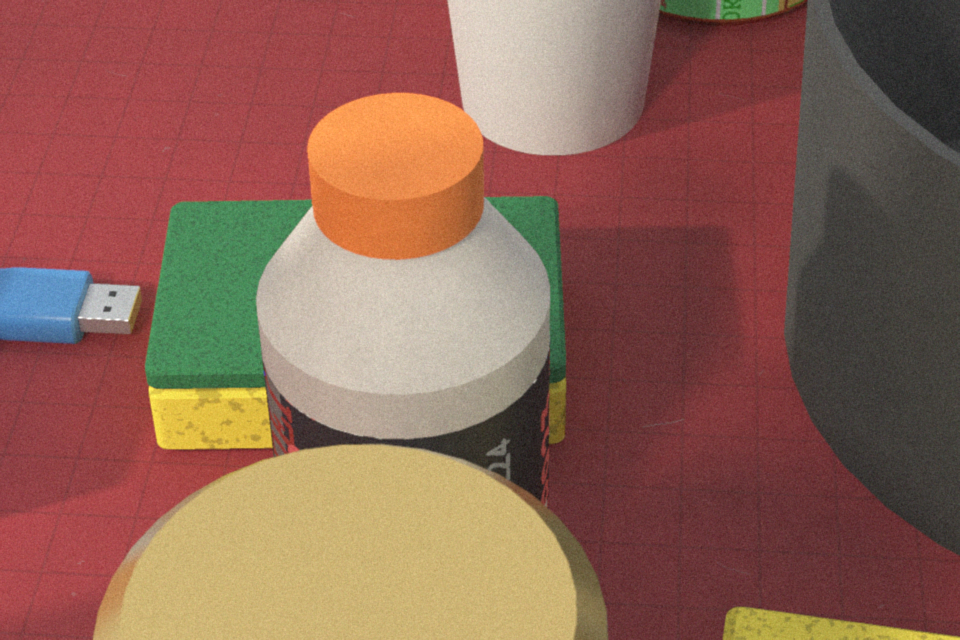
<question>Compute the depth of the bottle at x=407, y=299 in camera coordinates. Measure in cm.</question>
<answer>Around 36.1 cm.</answer>
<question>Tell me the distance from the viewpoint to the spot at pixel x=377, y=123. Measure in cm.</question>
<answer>36.6 cm.</answer>
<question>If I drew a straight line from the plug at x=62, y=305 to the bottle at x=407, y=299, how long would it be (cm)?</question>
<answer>Roughly 14.6 cm in a straight line.</answer>
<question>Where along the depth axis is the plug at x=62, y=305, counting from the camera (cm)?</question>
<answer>Its depth is about 48.1 cm.</answer>
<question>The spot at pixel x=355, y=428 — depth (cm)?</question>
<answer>It's 37.1 cm away.</answer>
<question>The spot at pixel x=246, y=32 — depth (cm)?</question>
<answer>The camera is 58.0 cm from the spot at pixel x=246, y=32.</answer>
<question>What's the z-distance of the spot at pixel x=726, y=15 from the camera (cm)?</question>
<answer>Estimated at 57.1 cm.</answer>
